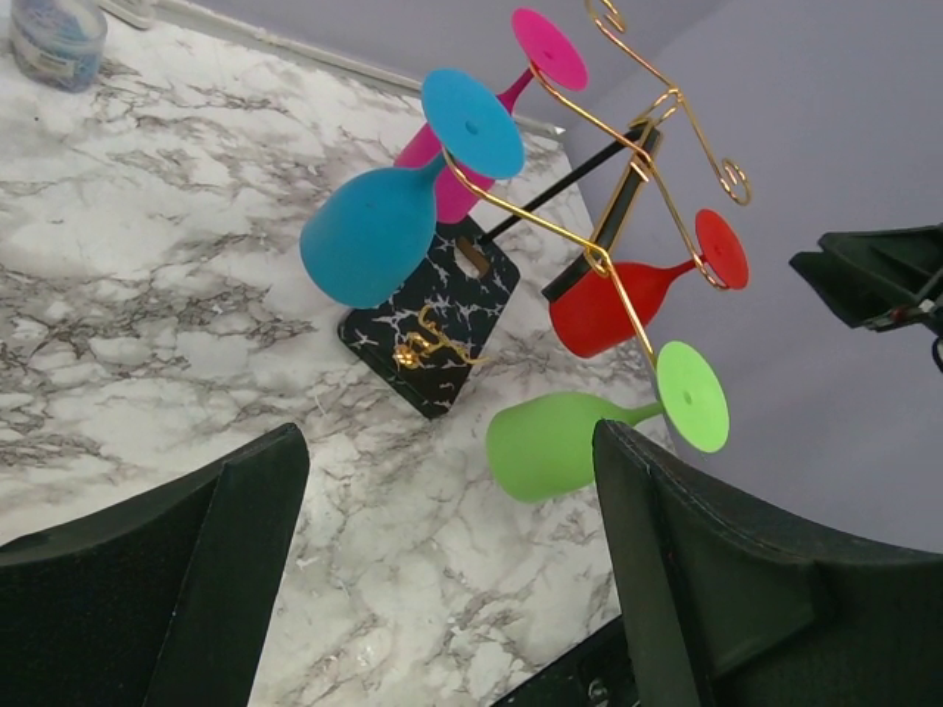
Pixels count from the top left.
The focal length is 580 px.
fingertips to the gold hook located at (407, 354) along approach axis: 295 mm.
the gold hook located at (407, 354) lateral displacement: 60 mm to the left.
